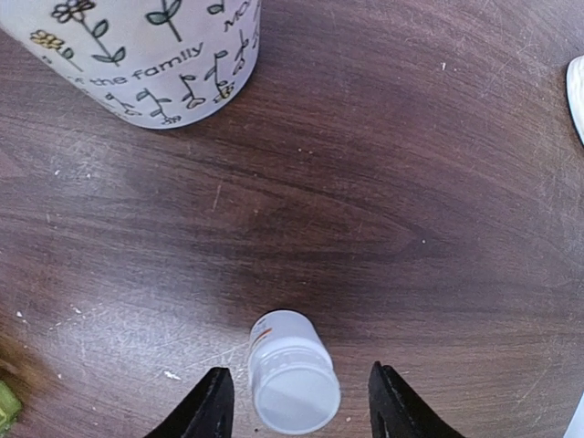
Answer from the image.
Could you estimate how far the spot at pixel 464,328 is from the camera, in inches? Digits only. 6.3
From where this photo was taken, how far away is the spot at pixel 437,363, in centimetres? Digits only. 15.7
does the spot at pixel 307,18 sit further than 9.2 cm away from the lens Yes.
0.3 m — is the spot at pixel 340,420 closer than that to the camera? Yes.
